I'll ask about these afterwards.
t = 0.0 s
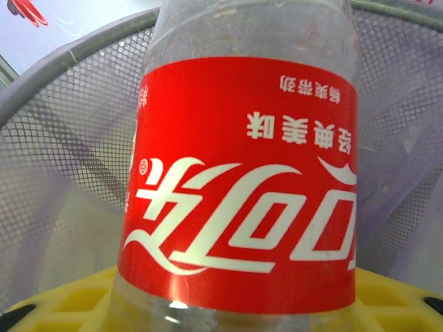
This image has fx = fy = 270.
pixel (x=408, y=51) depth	148 millimeters.
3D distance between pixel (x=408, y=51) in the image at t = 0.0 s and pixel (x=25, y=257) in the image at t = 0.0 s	228 millimeters.
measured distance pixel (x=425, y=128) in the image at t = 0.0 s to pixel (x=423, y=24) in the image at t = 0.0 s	56 millimeters.
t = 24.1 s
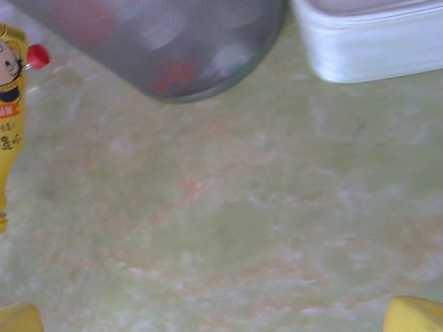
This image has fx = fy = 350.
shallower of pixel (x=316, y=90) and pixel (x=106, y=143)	Pixel (x=316, y=90).
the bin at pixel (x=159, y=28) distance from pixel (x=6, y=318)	239 millimeters.
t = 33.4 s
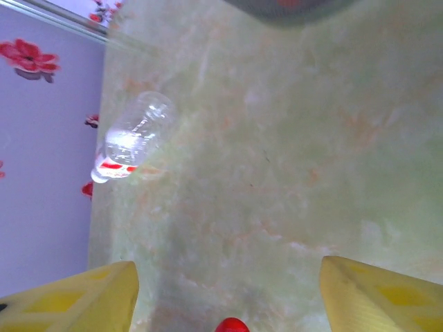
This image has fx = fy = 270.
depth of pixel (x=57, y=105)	635 millimeters.
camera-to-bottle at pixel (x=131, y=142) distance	380 millimeters.
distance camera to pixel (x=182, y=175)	350 millimeters.
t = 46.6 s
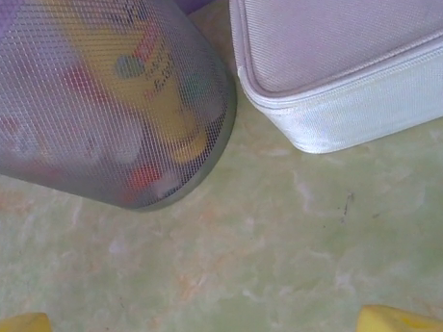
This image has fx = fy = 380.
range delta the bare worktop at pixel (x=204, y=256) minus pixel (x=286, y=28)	76 millimeters.
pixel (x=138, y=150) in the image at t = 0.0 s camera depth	67 millimeters.
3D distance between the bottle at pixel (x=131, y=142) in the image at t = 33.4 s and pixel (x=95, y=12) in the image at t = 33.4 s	456 millimeters.
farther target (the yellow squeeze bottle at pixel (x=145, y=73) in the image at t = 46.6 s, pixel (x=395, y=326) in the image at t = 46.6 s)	The yellow squeeze bottle at pixel (x=145, y=73) in the image at t = 46.6 s.
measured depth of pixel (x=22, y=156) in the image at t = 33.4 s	586 millimeters.
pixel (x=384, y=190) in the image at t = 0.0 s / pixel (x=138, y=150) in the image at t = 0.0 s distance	185 millimeters.
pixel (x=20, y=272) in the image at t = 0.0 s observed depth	127 millimeters.
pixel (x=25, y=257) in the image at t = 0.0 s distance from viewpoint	131 millimeters.
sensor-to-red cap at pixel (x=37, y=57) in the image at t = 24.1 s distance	457 millimeters.
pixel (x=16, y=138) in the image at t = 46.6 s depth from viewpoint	251 millimeters.
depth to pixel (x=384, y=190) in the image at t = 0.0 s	191 millimeters.
